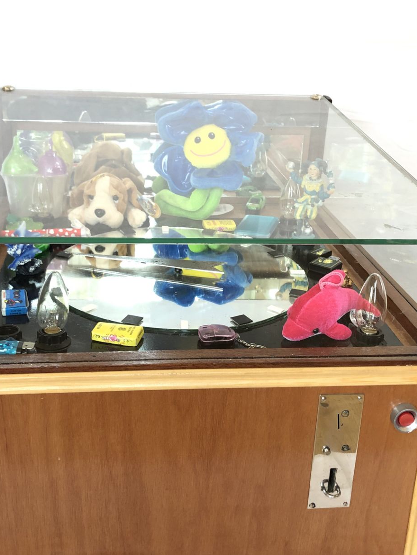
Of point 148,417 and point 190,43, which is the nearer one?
point 148,417

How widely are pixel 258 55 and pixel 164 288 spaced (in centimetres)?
82

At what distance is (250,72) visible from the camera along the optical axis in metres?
1.99

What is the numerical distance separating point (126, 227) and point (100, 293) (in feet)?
0.94

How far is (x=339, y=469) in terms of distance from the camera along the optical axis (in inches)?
48.8

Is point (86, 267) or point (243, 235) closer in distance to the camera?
point (243, 235)

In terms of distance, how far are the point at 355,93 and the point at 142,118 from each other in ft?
2.20

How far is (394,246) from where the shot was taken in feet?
4.37

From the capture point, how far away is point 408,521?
1.31m

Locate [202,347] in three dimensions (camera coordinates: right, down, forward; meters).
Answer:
(-0.01, 0.11, 1.21)

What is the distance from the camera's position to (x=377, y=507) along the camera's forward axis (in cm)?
128

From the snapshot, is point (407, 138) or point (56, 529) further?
point (407, 138)

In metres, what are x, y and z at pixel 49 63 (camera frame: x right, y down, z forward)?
(-0.39, -0.53, 1.93)

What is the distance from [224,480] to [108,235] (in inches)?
16.6

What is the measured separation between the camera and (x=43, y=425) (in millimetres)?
1152

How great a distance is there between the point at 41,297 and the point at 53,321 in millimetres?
41

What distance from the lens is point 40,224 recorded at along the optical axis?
1.12m

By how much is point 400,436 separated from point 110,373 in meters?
0.46

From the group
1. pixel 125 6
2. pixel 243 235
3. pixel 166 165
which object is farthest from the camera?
pixel 125 6

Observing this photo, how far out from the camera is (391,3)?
6.41ft

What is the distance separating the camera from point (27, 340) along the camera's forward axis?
3.97 feet

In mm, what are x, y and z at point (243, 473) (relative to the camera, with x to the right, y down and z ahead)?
(54, 299, 1222)

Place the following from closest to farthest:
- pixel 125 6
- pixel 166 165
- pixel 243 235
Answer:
pixel 243 235, pixel 166 165, pixel 125 6
